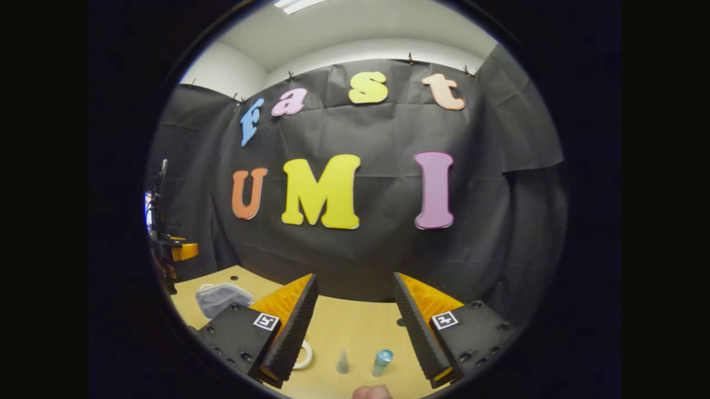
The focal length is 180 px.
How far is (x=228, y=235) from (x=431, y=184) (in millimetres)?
979

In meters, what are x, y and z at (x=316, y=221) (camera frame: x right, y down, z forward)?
(-0.142, 0.021, 0.704)

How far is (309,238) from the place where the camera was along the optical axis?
71.4cm

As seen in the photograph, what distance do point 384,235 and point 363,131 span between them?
0.46 metres

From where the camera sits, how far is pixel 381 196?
641 mm

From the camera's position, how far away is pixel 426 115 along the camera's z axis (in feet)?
1.91

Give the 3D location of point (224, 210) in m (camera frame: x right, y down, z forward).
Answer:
(-0.670, -0.034, 0.779)

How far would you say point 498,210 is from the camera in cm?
55.5

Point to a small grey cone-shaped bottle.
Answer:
(343,363)

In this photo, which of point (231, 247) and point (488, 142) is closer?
point (488, 142)

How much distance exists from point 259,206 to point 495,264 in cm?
108.3

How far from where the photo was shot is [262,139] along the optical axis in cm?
73.6

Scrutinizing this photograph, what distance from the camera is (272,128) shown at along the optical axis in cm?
72.8

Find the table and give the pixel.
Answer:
(355,321)

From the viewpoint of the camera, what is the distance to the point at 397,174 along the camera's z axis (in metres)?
0.62

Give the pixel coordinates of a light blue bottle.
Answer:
[382,361]

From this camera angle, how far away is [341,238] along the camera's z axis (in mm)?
685

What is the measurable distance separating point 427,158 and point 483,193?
26.8 centimetres
